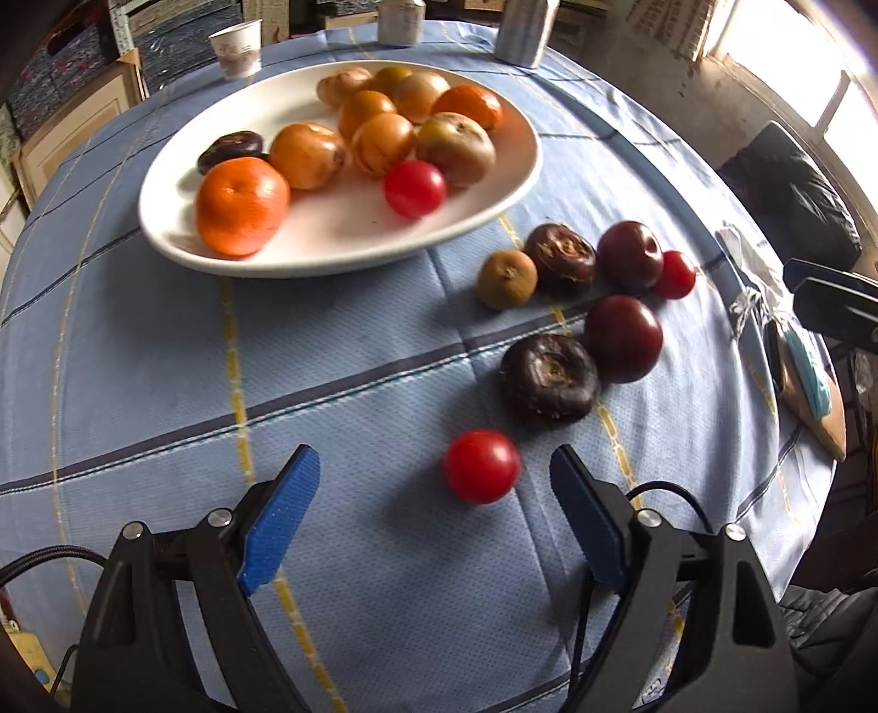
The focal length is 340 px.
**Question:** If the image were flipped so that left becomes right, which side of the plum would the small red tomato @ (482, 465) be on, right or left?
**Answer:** right

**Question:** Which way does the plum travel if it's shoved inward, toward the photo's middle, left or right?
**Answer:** left

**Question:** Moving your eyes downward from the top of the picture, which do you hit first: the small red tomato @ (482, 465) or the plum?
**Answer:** the plum

